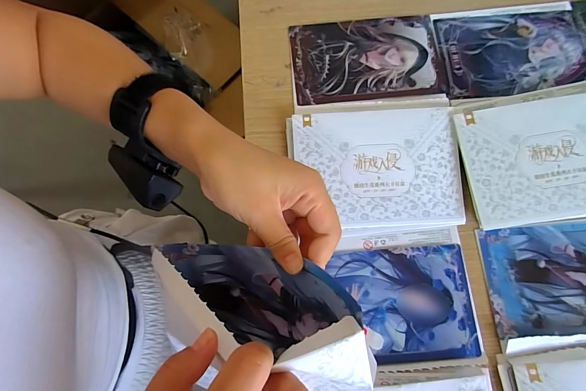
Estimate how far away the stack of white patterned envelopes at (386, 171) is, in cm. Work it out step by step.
Endpoints: (289, 154), (458, 155)
Physical size ≈ 18.2 cm
Size in pixels = √((458 - 289)² + (155 - 154)²) = 169 px
Focal length ≈ 320 px
Distance from the camera = focal length × physical size / size in pixels = 320 × 18.2 / 169 = 34.5 cm
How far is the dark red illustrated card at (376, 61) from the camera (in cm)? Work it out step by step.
Endpoints: (291, 68), (438, 55)
Physical size ≈ 17.4 cm
Size in pixels = √((438 - 291)² + (68 - 55)²) = 148 px
Distance from the camera = focal length × physical size / size in pixels = 320 × 17.4 / 148 = 37.6 cm
